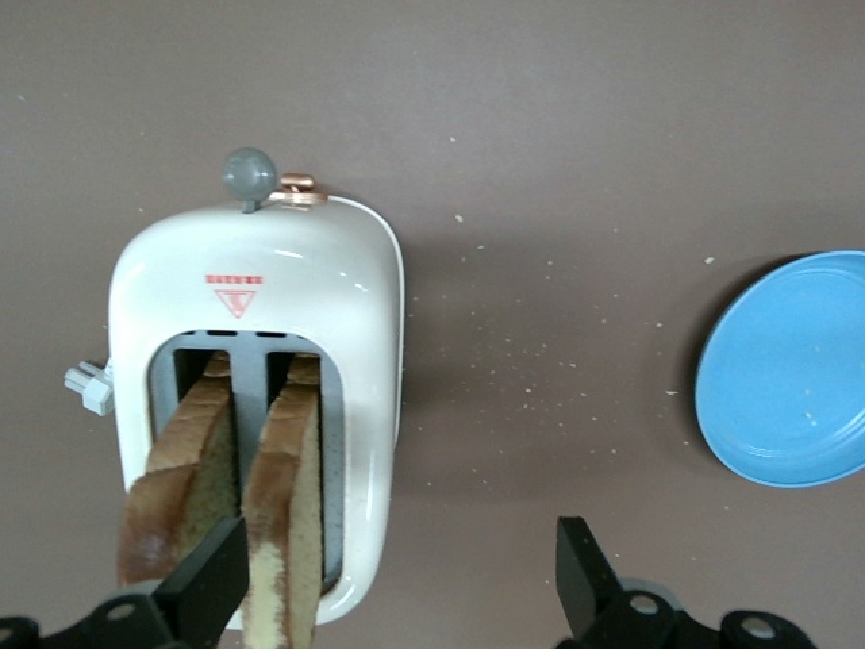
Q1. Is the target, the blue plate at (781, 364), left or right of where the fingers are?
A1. right

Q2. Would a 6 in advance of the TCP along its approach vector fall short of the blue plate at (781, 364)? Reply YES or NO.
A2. YES

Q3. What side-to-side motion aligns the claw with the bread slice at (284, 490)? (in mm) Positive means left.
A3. 46

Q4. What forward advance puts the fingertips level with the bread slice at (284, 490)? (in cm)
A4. 2.7

